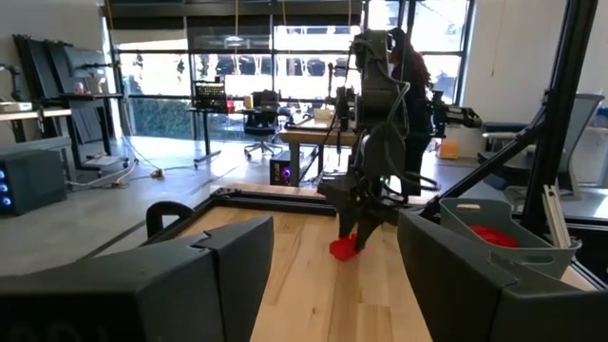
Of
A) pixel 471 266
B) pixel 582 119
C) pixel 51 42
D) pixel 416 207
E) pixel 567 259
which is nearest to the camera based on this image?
pixel 471 266

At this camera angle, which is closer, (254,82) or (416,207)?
(416,207)

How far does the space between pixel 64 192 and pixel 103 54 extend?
245.1 cm

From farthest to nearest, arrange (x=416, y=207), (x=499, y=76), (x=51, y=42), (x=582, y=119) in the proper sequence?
(x=499, y=76)
(x=51, y=42)
(x=582, y=119)
(x=416, y=207)

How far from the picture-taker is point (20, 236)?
227.4 centimetres

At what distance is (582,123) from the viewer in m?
2.105

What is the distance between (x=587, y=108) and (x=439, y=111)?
108.3cm

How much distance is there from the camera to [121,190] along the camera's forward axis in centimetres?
325.7

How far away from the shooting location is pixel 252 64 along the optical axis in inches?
177.24

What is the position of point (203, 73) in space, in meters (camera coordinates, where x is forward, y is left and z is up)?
(4.632, 1.562, 1.514)

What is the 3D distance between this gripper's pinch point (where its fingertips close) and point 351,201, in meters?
0.376

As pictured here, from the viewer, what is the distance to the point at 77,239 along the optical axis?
2.233 metres

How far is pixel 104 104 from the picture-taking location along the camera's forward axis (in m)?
3.975

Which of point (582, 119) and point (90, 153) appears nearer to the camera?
point (582, 119)

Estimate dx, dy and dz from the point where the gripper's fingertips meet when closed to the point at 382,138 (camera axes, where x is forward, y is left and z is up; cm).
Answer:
(31.7, -9.4, 6.8)

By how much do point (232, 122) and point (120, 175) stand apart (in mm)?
1664

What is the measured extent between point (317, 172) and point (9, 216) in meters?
2.761

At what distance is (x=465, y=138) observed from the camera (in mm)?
4331

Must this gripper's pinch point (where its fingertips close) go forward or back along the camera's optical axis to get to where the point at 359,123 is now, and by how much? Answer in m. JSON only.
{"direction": "forward", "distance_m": 0.378}

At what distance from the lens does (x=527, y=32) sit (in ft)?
13.400

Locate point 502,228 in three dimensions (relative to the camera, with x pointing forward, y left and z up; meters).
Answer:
(0.595, -0.380, -0.107)

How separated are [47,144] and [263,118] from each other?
229.0cm

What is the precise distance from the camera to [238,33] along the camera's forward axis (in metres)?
4.478

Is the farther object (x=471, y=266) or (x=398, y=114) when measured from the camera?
(x=398, y=114)

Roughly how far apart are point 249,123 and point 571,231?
383.7 cm

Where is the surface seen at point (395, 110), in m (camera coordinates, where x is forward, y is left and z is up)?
(0.481, -0.139, 0.099)

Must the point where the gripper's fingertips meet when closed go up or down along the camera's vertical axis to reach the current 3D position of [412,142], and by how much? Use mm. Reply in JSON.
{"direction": "up", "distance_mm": 234}
